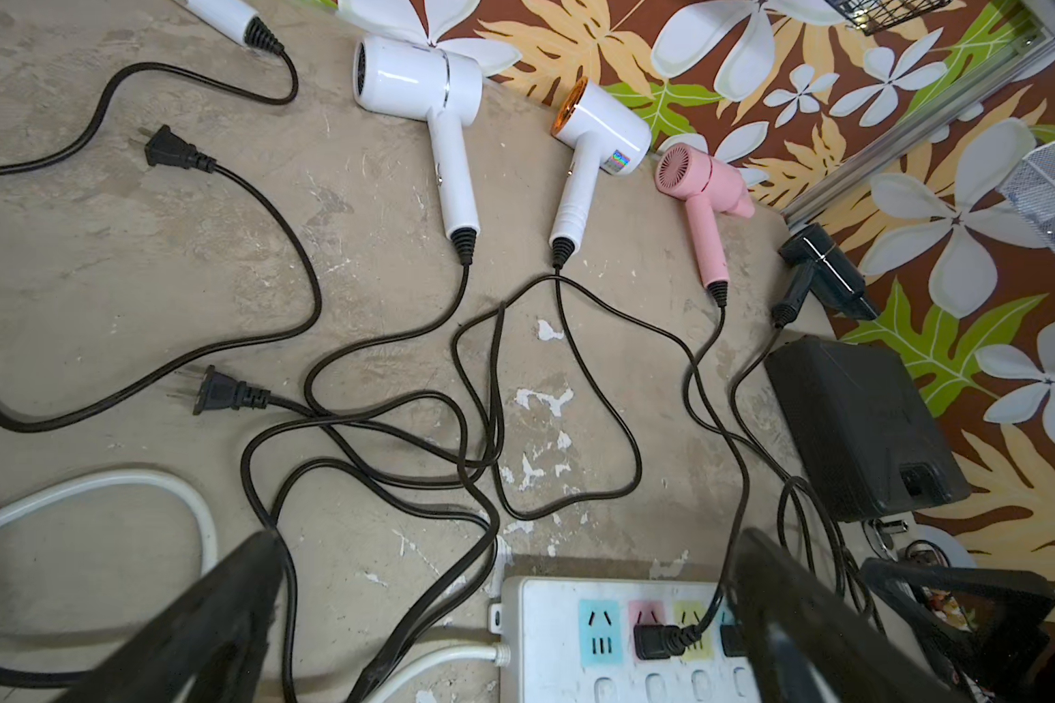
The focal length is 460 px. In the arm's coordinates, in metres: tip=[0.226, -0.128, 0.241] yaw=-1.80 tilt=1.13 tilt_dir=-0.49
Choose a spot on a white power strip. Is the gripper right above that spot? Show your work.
White power strip: pixel (564, 623)
Where the gripper would land: (322, 605)
Gap right in the image ≈ 0.146 m
Gap up in the image ≈ -0.009 m
Image right, in the arm's axes = (cos(yaw), sin(yaw)) = (cos(-1.80), sin(-1.80)) = (-0.227, -0.974)
Image up, in the arm's axes = (-sin(yaw), cos(yaw)) = (0.974, -0.227)
Move = gap right × image right + gap up × image up = 0.146 × (-0.227, -0.974) + (-0.009) × (0.974, -0.227) = (-0.042, -0.140) m
New position = tip + move = (0.226, -0.128) + (-0.042, -0.140) = (0.184, -0.268) m
Distance to move = √((-0.042)² + (-0.140)²) = 0.146 m
Lined up (within 0.02 m)? 0.146 ≥ 0.02, so no
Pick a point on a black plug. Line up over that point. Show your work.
Black plug: pixel (223, 393)
Where the gripper would land: (322, 605)
Gap right in the image ≈ -0.082 m
Gap up in the image ≈ 0.101 m
Image right, in the arm's axes = (cos(yaw), sin(yaw)) = (cos(-1.80), sin(-1.80)) = (-0.227, -0.974)
Image up, in the arm's axes = (-sin(yaw), cos(yaw)) = (0.974, -0.227)
Move = gap right × image right + gap up × image up = -0.082 × (-0.227, -0.974) + 0.101 × (0.974, -0.227) = (0.117, 0.057) m
New position = tip + move = (0.226, -0.128) + (0.117, 0.057) = (0.343, -0.071) m
Distance to move = √(0.117² + 0.057²) = 0.130 m
Lined up to begin with (within 0.02 m)? 0.130 ≥ 0.02, so no
